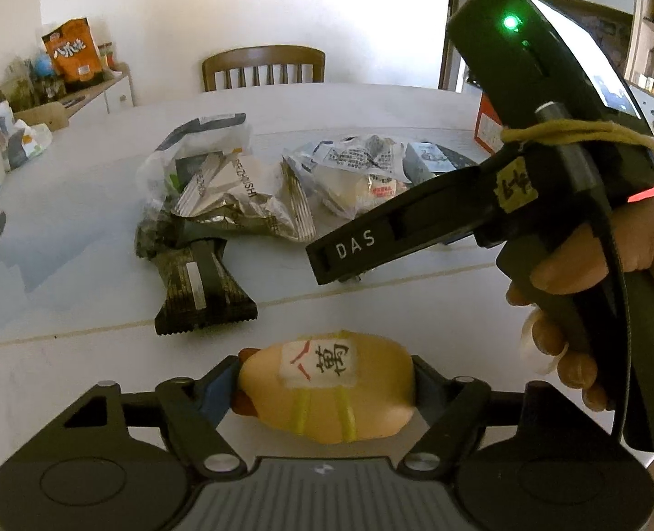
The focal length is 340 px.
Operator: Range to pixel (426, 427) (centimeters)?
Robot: 15.1 cm
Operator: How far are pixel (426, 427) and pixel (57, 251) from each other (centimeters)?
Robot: 32.5 cm
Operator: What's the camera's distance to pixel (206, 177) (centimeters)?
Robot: 26.0 cm
